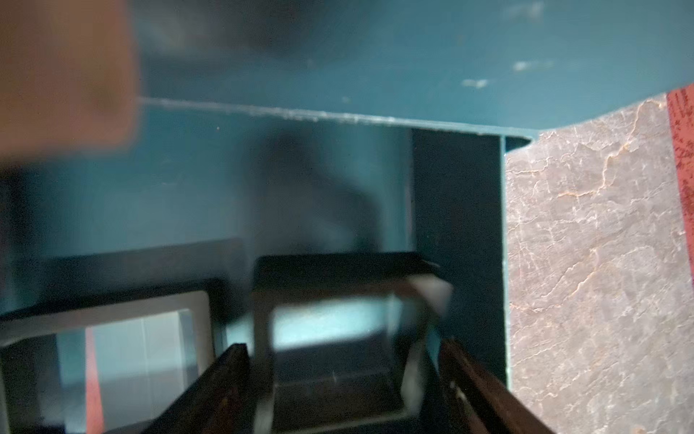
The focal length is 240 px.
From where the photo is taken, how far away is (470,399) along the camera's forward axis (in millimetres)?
74

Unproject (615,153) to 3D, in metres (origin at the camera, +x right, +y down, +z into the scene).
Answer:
(0.344, -0.073, 0.308)

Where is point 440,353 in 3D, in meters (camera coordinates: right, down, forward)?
(0.037, 0.050, 0.094)

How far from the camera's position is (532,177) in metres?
0.270

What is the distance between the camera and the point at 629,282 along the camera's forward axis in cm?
29.7

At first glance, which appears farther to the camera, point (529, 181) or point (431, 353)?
point (529, 181)

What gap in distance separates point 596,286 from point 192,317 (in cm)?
40.2

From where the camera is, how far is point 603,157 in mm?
302

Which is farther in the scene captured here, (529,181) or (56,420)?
(529,181)

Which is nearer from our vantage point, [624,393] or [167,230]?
[167,230]

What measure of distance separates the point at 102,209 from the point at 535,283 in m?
0.352

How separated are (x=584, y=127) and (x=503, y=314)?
0.349 meters

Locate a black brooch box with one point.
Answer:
(334, 271)

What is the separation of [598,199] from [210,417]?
41.9 cm

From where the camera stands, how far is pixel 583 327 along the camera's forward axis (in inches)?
10.74

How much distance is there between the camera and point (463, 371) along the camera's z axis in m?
0.077

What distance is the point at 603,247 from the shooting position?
0.953ft

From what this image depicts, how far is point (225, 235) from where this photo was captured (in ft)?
0.373
